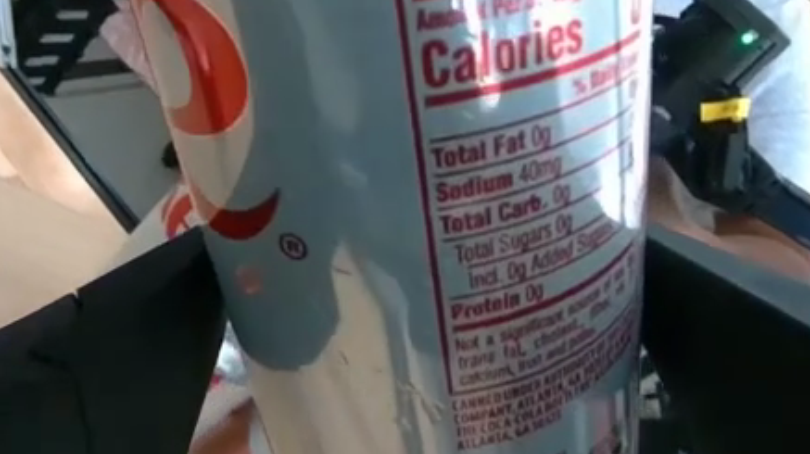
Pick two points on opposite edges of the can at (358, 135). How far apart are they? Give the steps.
Real size ≈ 6.1 cm
Endpoints: (173, 135), (645, 135)
Size in the image = 645 - 173 = 472 px
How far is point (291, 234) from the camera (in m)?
0.072
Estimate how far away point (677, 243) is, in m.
0.093
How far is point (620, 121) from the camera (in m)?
0.072
